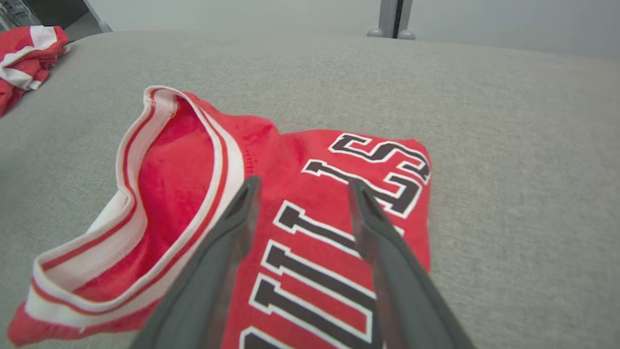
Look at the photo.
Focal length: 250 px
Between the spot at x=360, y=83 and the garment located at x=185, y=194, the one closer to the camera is the garment located at x=185, y=194.
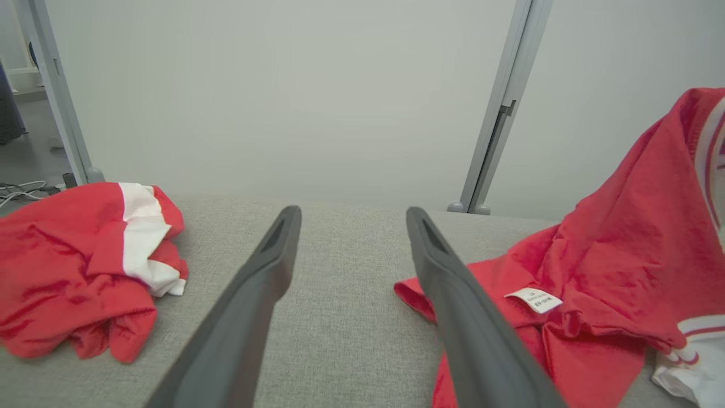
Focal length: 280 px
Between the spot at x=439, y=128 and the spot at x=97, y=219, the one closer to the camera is the spot at x=97, y=219.
